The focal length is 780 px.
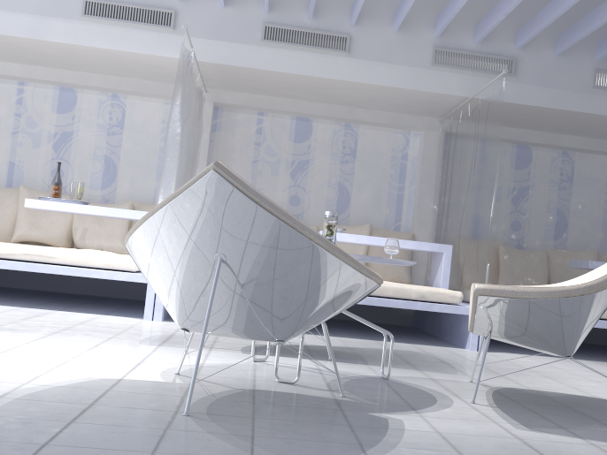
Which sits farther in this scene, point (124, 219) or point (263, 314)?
point (124, 219)

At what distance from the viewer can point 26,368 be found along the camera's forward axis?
2864 millimetres

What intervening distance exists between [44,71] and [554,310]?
225 inches

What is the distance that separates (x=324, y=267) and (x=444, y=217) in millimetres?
4493

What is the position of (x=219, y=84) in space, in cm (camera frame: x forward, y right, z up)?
(711, -74, 128)

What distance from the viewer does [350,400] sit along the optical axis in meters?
2.82

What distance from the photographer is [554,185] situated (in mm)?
7694

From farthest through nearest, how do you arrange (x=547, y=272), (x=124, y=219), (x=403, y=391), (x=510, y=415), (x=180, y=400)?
1. (x=547, y=272)
2. (x=124, y=219)
3. (x=403, y=391)
4. (x=510, y=415)
5. (x=180, y=400)

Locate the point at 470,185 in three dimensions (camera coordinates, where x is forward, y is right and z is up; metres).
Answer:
(6.04, 1.30, 0.32)

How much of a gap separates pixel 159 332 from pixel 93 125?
3494mm

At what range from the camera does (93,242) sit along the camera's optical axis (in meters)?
6.94

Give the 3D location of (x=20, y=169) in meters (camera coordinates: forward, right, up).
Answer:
(7.42, -2.59, 0.53)

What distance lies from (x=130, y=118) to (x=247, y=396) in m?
5.23

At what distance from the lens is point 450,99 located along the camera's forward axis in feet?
21.7

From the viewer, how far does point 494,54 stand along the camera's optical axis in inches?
255

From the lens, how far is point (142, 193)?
7.47 m

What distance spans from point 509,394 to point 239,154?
4.65 m

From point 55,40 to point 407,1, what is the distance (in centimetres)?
275

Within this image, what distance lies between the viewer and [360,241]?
6135 millimetres

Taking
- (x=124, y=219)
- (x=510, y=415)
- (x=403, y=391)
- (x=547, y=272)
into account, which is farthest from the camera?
(x=547, y=272)

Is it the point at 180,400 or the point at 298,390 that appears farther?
the point at 298,390

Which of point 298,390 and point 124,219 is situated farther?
point 124,219

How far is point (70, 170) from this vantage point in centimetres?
744
